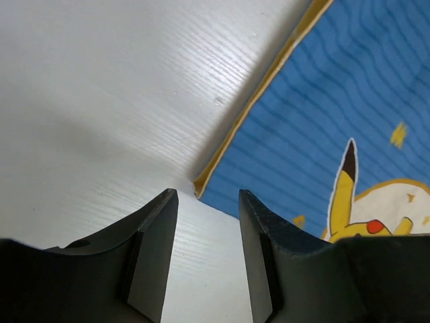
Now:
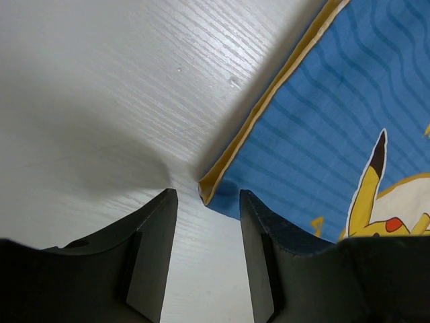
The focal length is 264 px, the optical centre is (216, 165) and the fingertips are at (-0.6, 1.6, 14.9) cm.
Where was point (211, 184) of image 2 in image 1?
[203, 182]
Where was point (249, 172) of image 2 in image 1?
[234, 172]
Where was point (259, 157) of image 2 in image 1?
[241, 160]
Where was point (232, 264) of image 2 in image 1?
[226, 258]
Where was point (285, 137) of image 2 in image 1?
[262, 144]
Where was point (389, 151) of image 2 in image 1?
[359, 157]
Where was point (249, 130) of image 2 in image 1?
[231, 138]
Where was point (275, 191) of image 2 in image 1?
[258, 190]
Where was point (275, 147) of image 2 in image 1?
[255, 152]
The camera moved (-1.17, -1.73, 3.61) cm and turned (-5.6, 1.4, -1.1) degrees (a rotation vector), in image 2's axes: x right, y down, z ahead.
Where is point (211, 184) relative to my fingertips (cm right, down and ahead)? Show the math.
In image 1: (203, 182)
Lens distortion: small
Corrected for the turn = (203, 182) rotated by (5.6, -1.4, 1.1) degrees = (196, 156)
Parallax in y = 156 - 184 = -28 px
Pixels from centre = 156 - 165 = -9 px
Depth = (focal length * move down - pixels from centre * move ahead) / parallax = (264 * (-1.73) - (-9) * 3.61) / (-28) = (-456.72 - (-32.49)) / (-28) = -424.23 / (-28) = 15.2 cm
Right of the camera = (x - centre x) * depth / focal length = (211 - 216) * 15.2 / 264 = -0.3 cm
Down from the camera = (y - centre y) * depth / focal length = (184 - 165) * 15.2 / 264 = 1.1 cm
Offset = (right, down, depth) - fingertips = (-0.3, 1.1, 15.2) - (-0.6, 1.6, 14.9) = (0.3, -0.5, 0.3) cm
Is that point where the fingertips would close? maybe
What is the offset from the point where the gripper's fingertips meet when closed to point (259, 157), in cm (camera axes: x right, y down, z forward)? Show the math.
In image 1: (241, 160)
Lens distortion: small
Corrected for the turn = (241, 160) rotated by (5.6, -1.4, 1.1) degrees = (235, 135)
Parallax in x = 235 - 259 = -24 px
Pixels from centre = 235 - 216 = 19 px
Depth = (focal length * move right - pixels from centre * move ahead) / parallax = (264 * (-1.17) - 19 * 3.61) / (-24) = (-308.88 - 68.59) / (-24) = -377.47 / (-24) = 15.7 cm
Right of the camera = (x - centre x) * depth / focal length = (259 - 216) * 15.7 / 264 = 2.6 cm
Down from the camera = (y - centre y) * depth / focal length = (157 - 165) * 15.7 / 264 = -0.5 cm
Offset = (right, down, depth) - fingertips = (2.6, -0.5, 15.7) - (-0.6, 1.6, 14.9) = (3.2, -2.1, 0.8) cm
Is that point where the fingertips would close? no
